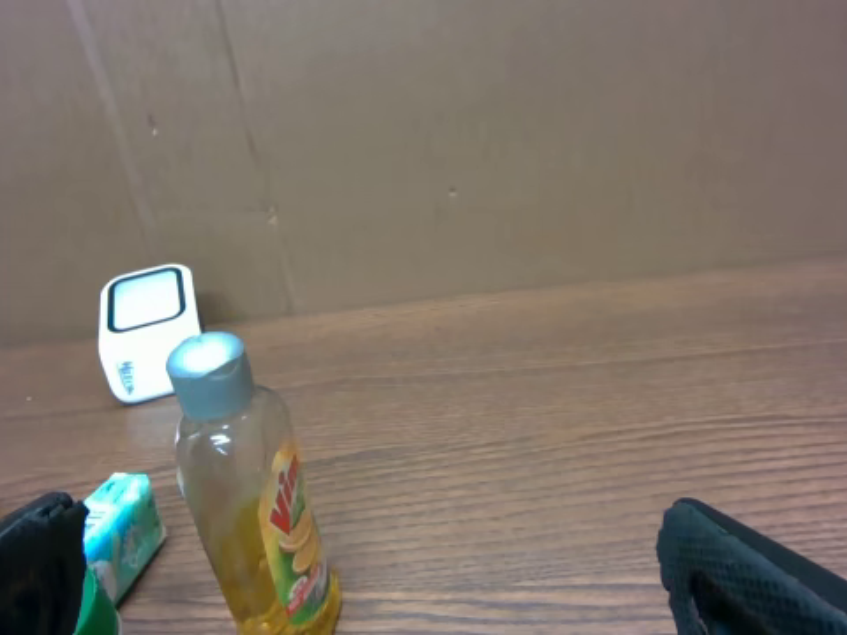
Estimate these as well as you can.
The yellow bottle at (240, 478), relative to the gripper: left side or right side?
The side of the gripper that the yellow bottle at (240, 478) is on is the left.
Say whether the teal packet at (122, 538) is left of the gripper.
yes
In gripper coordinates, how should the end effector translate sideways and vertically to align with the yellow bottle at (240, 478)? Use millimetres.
To center the yellow bottle at (240, 478) on the tool axis, the gripper moves 59 mm to the left and 84 mm down.
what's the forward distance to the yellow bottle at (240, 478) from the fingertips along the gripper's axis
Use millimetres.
The forward distance from the fingertips along the tool axis to the yellow bottle at (240, 478) is 110 mm.
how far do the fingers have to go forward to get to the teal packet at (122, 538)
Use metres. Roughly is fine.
The gripper's remaining advance to be level with the teal packet at (122, 538) is 0.17 m.
